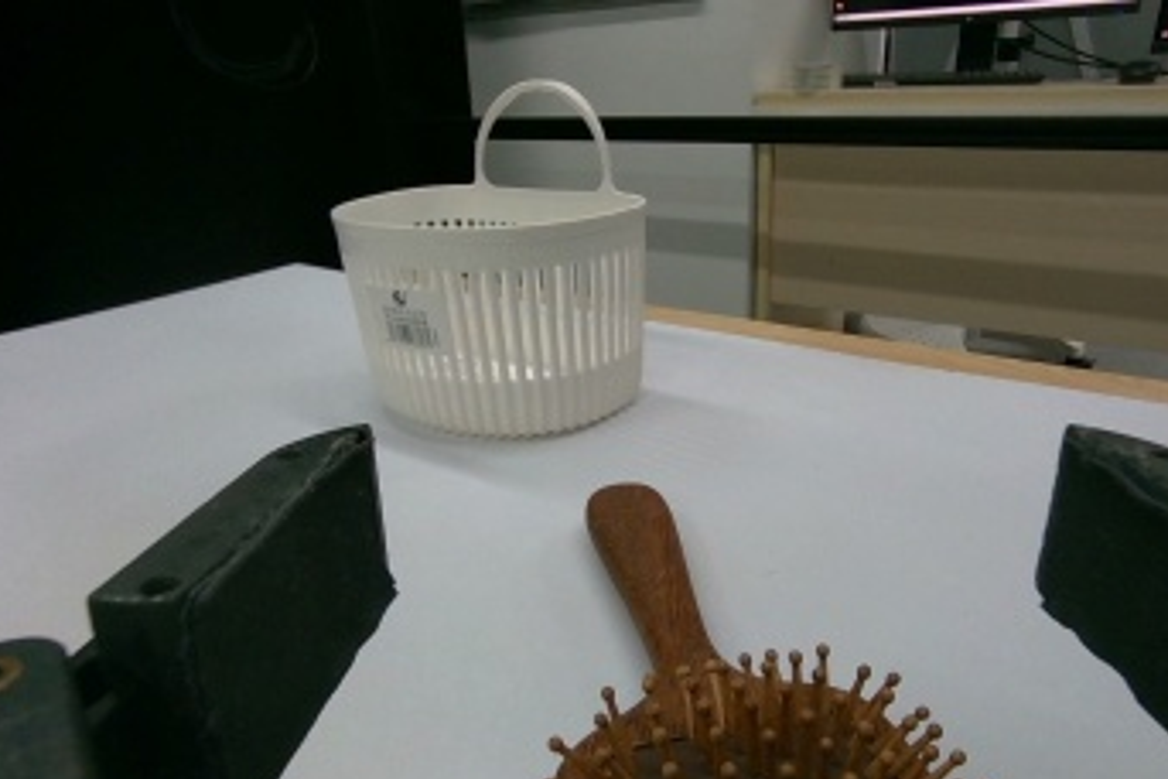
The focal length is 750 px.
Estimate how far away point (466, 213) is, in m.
0.428
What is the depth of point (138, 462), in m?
0.344
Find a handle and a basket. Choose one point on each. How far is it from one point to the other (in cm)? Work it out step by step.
Handle: pixel (626, 514), depth ≈ 25.8 cm
Basket: pixel (496, 271), depth ≈ 31.3 cm
Offset across the image ≈ 11.0 cm
Depth offset = 31.3 − 25.8 = 5.5 cm
Straight-line distance = √(offset across the image² + depth offset²) = √(11.0² + 5.5²) = 12.3 cm
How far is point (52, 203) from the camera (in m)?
1.235
